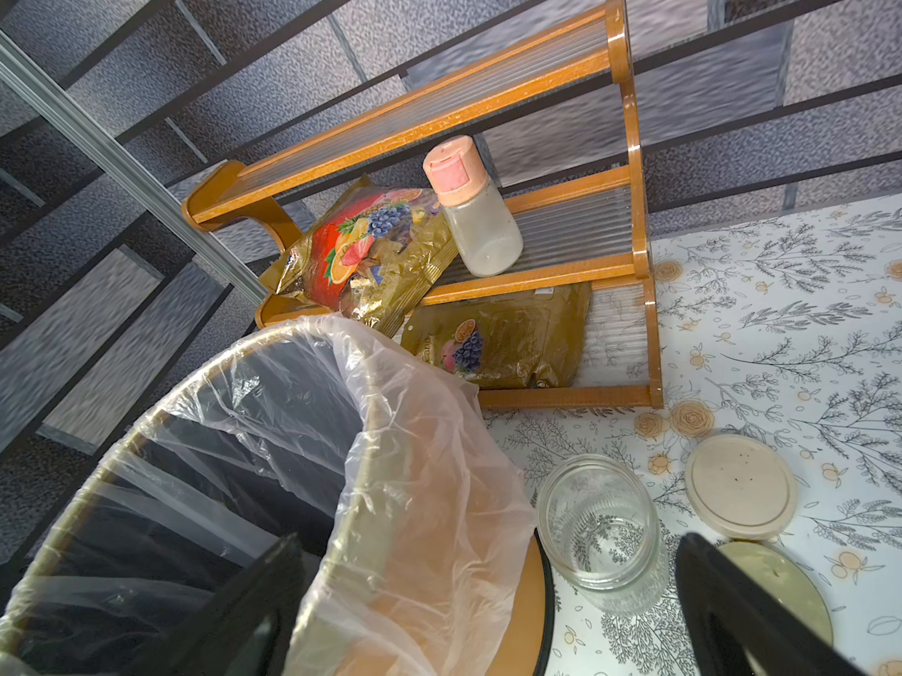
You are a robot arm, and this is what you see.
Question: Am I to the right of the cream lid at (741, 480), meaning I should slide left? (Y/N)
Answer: N

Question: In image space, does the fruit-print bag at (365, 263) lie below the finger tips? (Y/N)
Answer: N.

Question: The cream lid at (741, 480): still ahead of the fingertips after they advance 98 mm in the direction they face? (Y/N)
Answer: Y

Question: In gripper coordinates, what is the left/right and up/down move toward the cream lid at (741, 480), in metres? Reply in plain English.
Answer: In the gripper's frame, pointing the fingers straight at the cream lid at (741, 480) calls for a shift of 0.214 m to the right and 0.152 m down.

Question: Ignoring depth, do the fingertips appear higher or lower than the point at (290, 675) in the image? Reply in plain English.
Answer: The fingertips are higher in the image.

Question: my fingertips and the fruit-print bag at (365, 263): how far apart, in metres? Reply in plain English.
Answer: The fruit-print bag at (365, 263) lies roughly 0.360 m from the fingertips.

